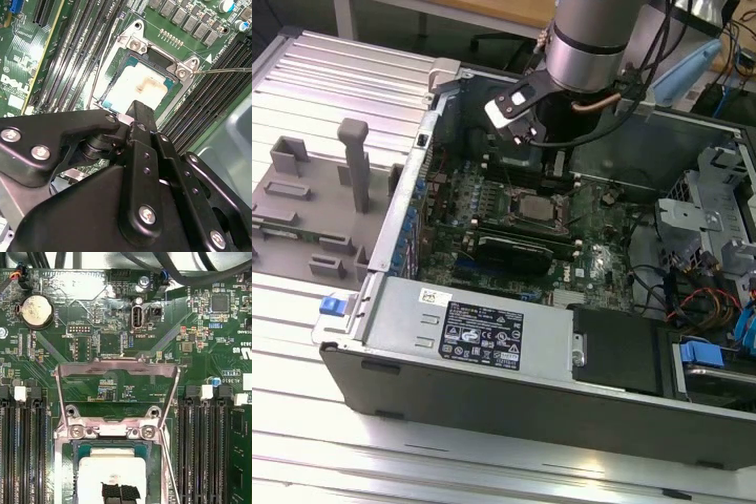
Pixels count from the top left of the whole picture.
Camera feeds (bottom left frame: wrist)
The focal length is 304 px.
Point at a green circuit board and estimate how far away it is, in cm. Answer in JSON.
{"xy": [87, 294], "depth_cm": 20.5}
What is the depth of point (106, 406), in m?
0.203
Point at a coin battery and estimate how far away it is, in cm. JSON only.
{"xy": [37, 311], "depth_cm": 19.8}
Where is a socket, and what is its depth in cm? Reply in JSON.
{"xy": [110, 432], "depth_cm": 19.8}
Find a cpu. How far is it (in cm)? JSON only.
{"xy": [103, 470], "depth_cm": 18.6}
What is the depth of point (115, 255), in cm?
21.9
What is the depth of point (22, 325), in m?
0.204
